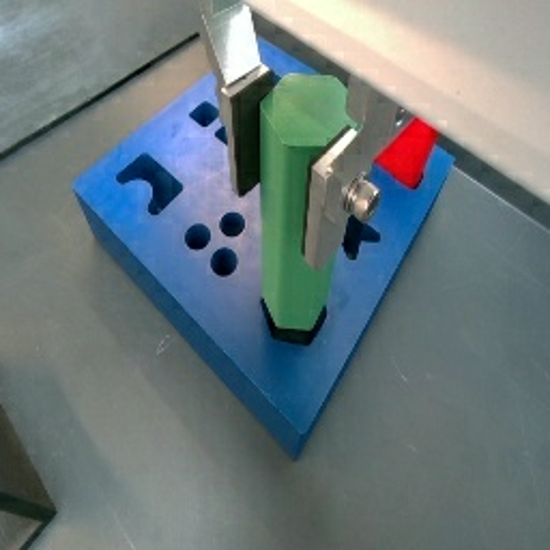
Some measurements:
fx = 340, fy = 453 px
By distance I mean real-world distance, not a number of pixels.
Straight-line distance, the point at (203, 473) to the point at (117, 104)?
33 cm
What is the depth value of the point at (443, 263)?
30 cm
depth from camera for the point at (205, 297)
22 cm
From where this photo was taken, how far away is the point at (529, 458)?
23 cm
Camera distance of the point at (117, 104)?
39 cm
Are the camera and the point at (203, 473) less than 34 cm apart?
yes
